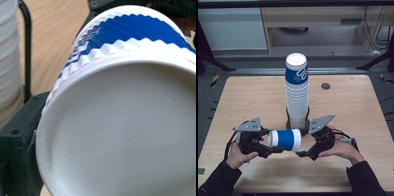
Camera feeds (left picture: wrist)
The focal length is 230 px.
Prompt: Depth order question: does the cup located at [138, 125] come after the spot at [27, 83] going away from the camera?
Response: No.

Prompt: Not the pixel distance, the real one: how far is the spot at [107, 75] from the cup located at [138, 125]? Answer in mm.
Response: 18 millimeters.

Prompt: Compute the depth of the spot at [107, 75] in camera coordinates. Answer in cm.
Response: 6.4 centimeters.

